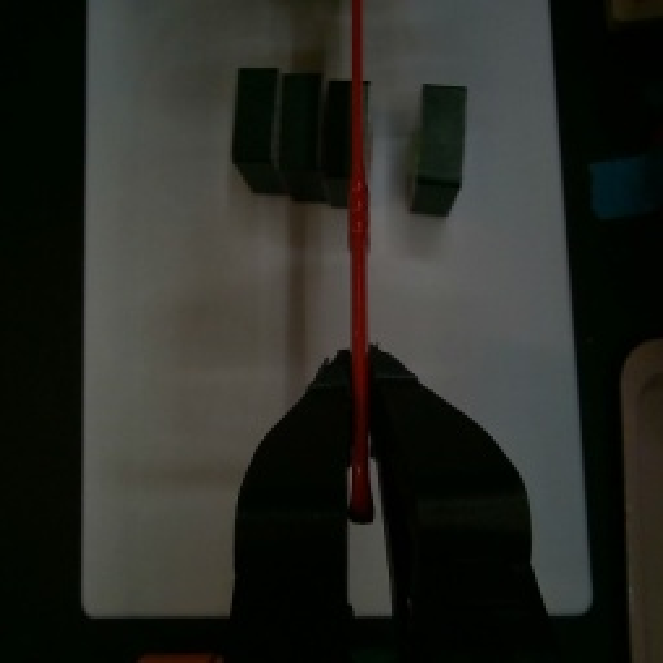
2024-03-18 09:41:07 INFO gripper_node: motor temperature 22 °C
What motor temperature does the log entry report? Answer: The log entry reports a motor temperature of 22 °C.
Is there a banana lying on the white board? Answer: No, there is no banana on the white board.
Please tell me the depth of point (50, 385) as seen from the camera. In mm, please. Roughly is fine. Spell it out. Answer: two hundred forty-seven millimetres
which of point (431, 27) and point (434, 191) does the camera see from farther away Answer: point (431, 27)
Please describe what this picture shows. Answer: In dim lighting, a black two-fingered gripper holds a thin red stick above a white board on which several dark green blocks stand.
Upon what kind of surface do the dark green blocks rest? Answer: They rest on a white, rectangular board with rounded corners.
From the camera, how far is the white board at (184, 392)? In mm, please. Roughly is fine. Spell it out. Answer: two hundred thirty-eight millimetres
